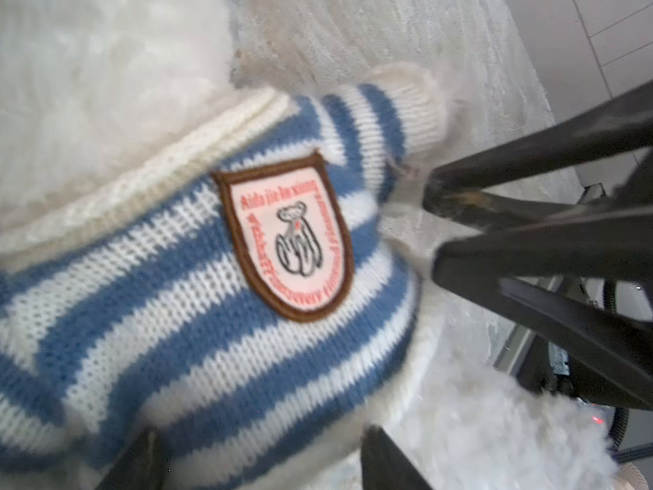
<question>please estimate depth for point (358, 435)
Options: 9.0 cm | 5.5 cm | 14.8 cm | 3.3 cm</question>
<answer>9.0 cm</answer>
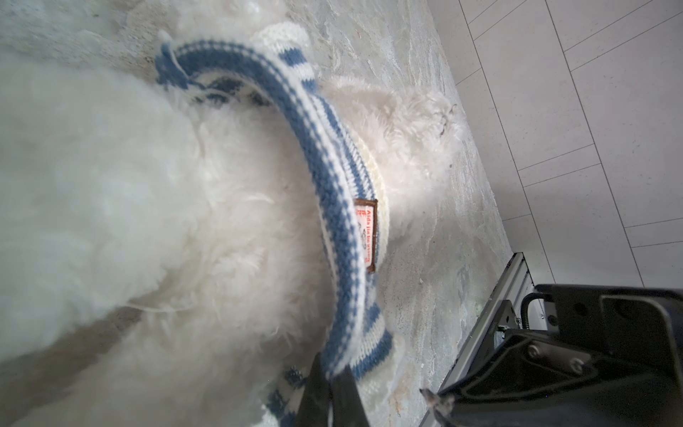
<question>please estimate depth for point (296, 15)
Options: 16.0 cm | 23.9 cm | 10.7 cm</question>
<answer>23.9 cm</answer>
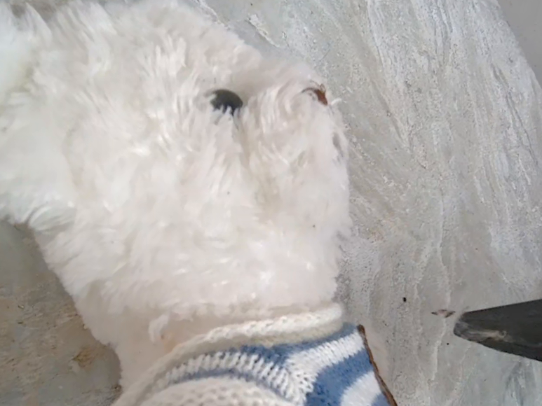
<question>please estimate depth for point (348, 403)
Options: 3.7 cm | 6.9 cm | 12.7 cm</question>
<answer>12.7 cm</answer>
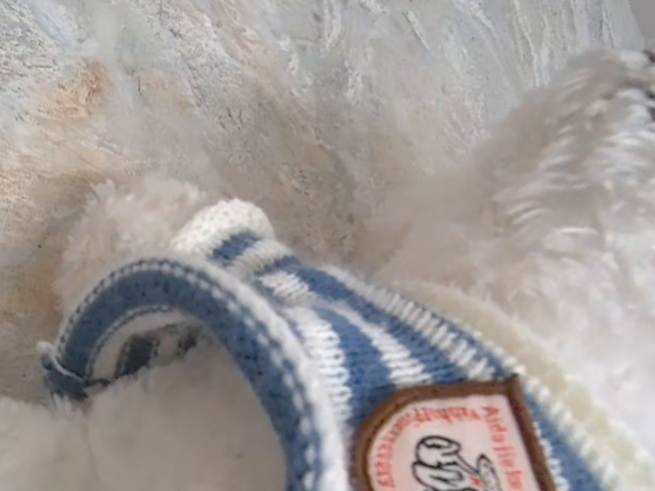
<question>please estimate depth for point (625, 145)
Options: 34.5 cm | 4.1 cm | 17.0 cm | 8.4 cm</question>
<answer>17.0 cm</answer>
